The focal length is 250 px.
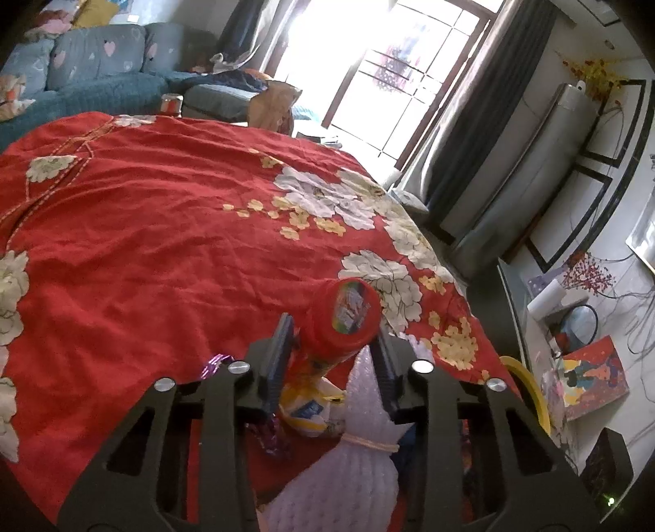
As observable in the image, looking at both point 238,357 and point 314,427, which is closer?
point 314,427

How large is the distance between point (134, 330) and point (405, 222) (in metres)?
0.42

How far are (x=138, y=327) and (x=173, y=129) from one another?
1.294 ft

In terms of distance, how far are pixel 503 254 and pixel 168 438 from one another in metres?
2.09

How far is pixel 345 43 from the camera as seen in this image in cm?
168.0

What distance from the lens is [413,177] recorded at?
6.057 ft

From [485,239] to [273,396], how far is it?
1915mm

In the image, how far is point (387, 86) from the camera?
1.81 metres

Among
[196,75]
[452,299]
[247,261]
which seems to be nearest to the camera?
[247,261]

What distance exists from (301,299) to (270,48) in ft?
8.75

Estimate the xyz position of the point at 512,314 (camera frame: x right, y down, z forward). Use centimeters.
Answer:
(74.6, 21.6, 79.9)

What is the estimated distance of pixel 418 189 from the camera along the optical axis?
1.85 meters

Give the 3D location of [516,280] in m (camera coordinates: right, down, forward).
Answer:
(0.961, 0.103, 1.022)

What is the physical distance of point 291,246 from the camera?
25.8 cm

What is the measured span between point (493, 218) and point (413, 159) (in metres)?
0.87

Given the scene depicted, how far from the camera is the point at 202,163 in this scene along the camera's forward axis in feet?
1.02

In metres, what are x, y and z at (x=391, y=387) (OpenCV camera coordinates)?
(0.021, 0.041, 0.073)

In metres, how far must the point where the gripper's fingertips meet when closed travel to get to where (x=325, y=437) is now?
0.08

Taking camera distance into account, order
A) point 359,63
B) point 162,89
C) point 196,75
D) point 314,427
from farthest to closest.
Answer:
point 359,63 → point 196,75 → point 162,89 → point 314,427

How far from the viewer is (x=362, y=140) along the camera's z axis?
7.099ft

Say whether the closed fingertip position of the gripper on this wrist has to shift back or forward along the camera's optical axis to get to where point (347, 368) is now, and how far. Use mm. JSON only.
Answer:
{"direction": "forward", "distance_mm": 55}

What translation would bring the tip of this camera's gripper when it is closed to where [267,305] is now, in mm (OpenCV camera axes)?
(-49, 1, 68)

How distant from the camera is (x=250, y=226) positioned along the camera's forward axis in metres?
0.25

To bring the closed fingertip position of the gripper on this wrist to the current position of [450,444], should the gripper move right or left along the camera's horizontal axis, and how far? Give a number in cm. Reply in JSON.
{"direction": "right", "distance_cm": 3.0}

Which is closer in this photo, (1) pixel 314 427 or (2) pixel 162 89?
(1) pixel 314 427

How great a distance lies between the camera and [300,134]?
1.11 meters

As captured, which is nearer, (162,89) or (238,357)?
(238,357)
